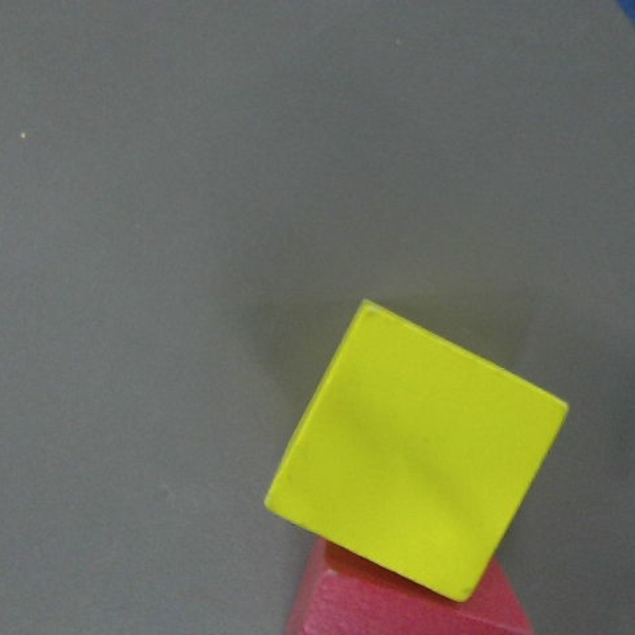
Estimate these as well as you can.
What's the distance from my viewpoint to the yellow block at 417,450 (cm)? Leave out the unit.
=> 13.1
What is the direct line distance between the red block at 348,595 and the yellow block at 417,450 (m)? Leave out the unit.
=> 0.033
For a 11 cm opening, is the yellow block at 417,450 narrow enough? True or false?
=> True
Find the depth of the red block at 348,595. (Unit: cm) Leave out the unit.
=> 12.8
